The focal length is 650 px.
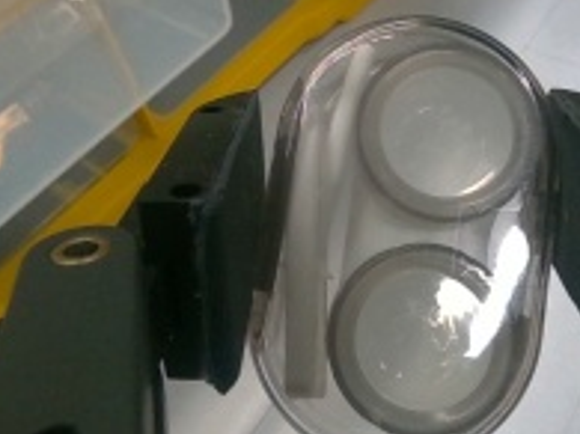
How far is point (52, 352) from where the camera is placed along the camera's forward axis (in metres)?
0.065

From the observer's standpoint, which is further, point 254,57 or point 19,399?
point 254,57

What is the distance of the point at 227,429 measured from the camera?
232mm

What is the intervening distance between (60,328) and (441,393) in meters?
0.052

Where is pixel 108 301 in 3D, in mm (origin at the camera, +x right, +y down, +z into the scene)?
(-19, 9, 71)

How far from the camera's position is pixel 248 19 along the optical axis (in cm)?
30.9

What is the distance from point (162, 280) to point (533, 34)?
0.996 ft

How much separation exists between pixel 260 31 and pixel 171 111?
6.5 centimetres

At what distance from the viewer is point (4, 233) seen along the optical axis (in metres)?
0.254

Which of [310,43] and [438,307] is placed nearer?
[438,307]

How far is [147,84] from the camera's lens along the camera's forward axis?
0.545 ft

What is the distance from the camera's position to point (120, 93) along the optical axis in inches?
6.54

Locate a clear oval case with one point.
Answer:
(429, 123)

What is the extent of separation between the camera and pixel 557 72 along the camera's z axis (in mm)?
310

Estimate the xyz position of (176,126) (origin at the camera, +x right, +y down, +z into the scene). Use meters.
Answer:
(-0.050, -0.041, 0.296)

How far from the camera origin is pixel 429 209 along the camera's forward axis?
92 mm

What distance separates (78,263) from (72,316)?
0.034 ft

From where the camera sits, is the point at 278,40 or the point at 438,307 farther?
the point at 278,40
